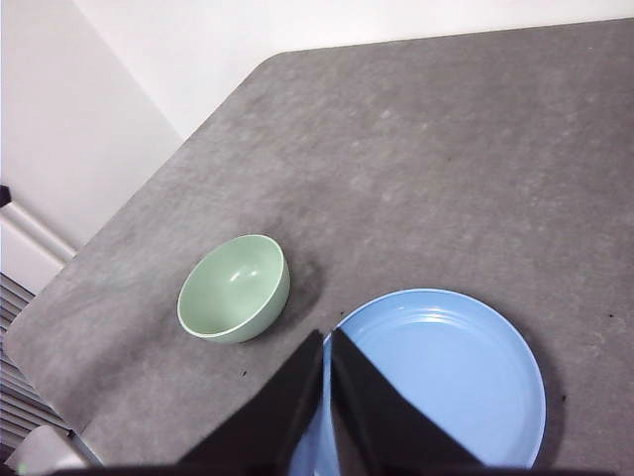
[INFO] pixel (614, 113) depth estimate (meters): 0.50
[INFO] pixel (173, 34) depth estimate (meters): 1.12
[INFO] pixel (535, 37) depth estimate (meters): 0.65
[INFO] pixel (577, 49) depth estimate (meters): 0.60
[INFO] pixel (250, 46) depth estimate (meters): 1.03
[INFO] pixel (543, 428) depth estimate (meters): 0.31
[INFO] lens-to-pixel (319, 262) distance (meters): 0.54
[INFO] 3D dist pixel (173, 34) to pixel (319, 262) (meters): 0.87
